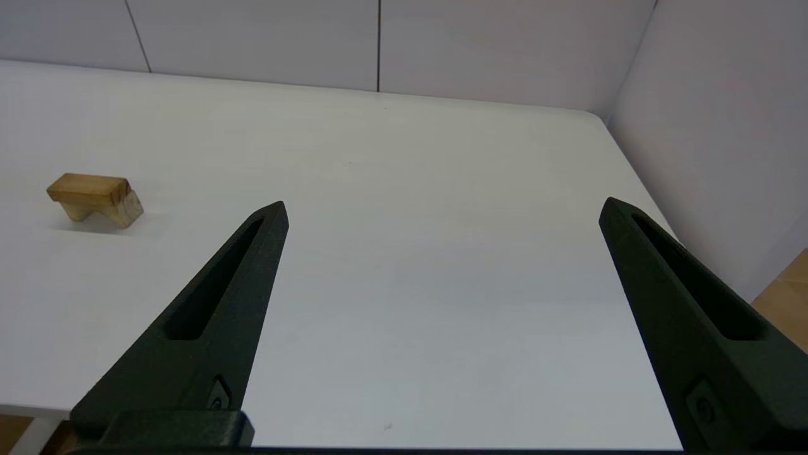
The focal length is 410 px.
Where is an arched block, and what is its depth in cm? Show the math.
Position in the image: (94, 198)
Opposite edges: (47, 193), (141, 205)
Span in the image = sqrt((141 - 47)^2 + (205 - 193)^2) = 95 px
Real span: about 8.5 cm
Distance from the camera = focal length * real span / span in the image = 410 * 8.5 / 95 = 36.7 cm
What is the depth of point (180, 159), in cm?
50.6
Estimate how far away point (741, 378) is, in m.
0.07
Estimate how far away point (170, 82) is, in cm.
67.5
